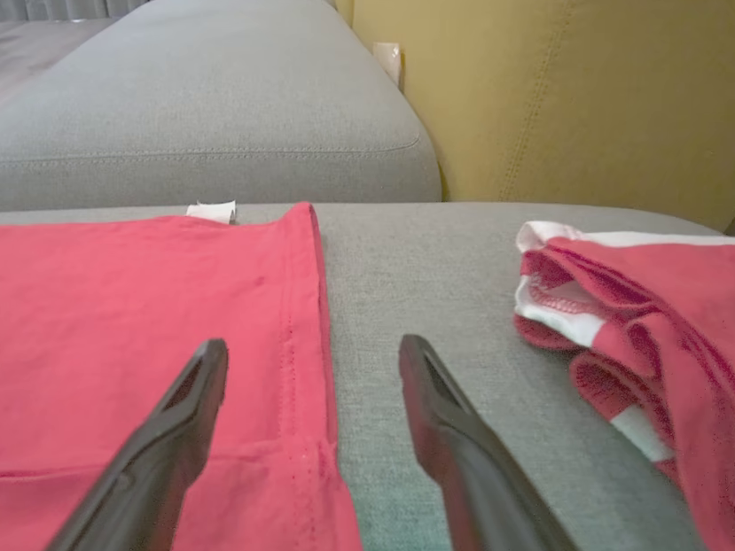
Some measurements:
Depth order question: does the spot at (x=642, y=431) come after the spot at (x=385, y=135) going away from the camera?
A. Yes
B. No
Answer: B
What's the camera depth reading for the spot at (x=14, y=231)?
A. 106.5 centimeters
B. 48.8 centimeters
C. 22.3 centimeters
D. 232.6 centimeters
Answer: C
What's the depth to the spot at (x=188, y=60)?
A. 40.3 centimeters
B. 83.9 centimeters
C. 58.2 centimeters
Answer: C
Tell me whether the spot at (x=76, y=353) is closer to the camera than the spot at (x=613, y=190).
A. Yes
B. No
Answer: A
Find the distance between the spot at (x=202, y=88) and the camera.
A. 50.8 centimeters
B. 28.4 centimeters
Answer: A
